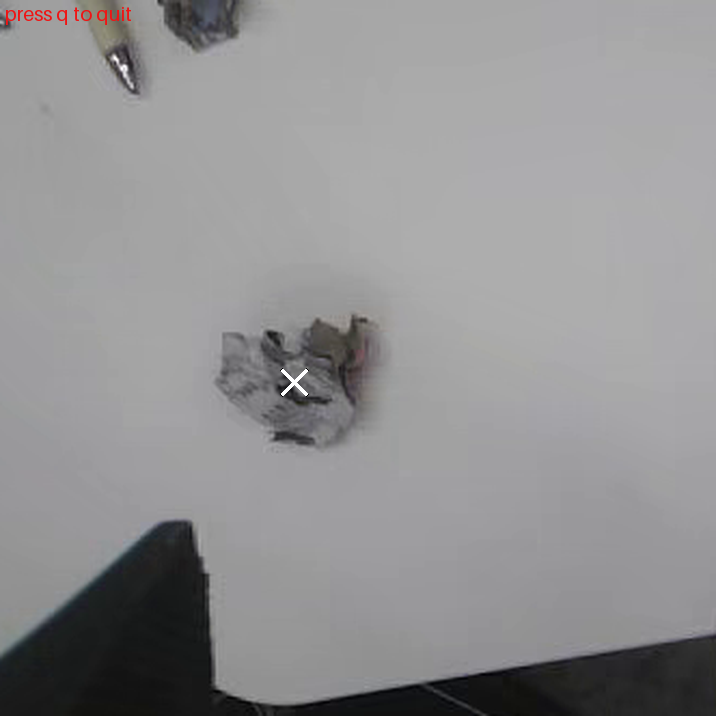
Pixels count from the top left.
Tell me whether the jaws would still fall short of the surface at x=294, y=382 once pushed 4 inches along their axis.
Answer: yep
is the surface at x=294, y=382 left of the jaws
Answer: yep
